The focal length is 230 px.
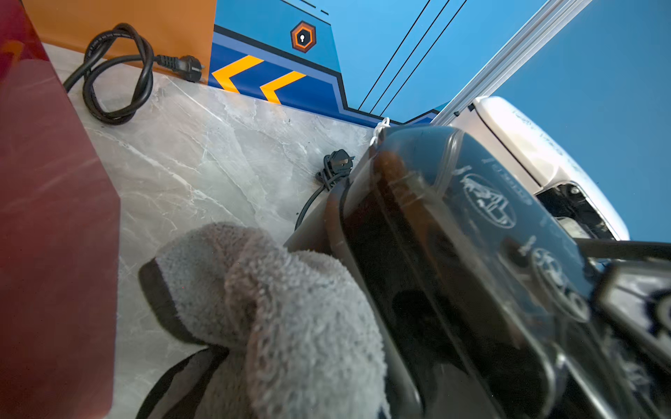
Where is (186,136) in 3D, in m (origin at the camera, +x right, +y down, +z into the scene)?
(-0.194, -0.089, 0.322)

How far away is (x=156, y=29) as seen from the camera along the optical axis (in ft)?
1.090

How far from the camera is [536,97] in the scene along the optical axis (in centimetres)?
51.6

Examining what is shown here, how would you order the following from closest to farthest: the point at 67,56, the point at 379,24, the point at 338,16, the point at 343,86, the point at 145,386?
the point at 145,386
the point at 67,56
the point at 338,16
the point at 379,24
the point at 343,86

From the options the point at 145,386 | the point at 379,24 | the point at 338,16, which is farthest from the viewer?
the point at 379,24

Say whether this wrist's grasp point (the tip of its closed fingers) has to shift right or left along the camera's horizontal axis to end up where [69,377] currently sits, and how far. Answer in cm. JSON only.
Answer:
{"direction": "left", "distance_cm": 19.1}

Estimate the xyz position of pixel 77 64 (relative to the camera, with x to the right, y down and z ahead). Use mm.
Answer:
(-320, -169, 299)

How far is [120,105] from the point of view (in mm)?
297

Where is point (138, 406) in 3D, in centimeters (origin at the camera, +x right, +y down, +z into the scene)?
(-14.6, 14.5, 18.1)

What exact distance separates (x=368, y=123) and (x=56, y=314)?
0.606 m

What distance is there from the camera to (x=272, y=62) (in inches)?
16.47

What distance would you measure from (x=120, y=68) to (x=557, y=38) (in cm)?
79.8

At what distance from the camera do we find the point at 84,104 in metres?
0.274

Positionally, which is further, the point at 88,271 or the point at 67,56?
the point at 67,56

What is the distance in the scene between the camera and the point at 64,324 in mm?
185

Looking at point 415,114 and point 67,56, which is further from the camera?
point 415,114

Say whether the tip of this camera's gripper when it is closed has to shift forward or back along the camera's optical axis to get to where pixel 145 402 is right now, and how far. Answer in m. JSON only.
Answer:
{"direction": "forward", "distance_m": 0.050}

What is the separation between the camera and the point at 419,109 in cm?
63.3

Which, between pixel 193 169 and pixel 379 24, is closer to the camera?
pixel 193 169

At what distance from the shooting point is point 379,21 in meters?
0.415

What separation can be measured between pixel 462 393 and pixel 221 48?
1.540 feet

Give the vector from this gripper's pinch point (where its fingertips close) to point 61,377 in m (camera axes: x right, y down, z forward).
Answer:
(-0.195, 0.067, 0.076)

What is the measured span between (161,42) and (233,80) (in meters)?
0.108

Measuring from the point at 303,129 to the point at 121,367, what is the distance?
391 mm

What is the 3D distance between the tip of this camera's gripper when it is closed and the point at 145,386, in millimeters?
193

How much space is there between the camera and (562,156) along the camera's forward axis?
0.227 metres
